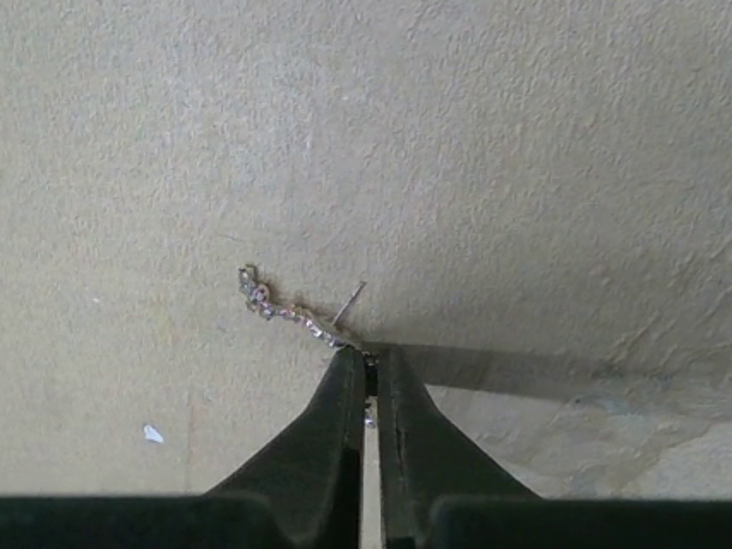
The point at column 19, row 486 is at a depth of 9 in.
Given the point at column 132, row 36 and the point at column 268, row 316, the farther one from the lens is the point at column 268, row 316.
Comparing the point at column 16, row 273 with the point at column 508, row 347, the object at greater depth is the point at column 16, row 273.
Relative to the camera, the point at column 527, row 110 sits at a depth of 5 in.
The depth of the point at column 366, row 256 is 5 in.
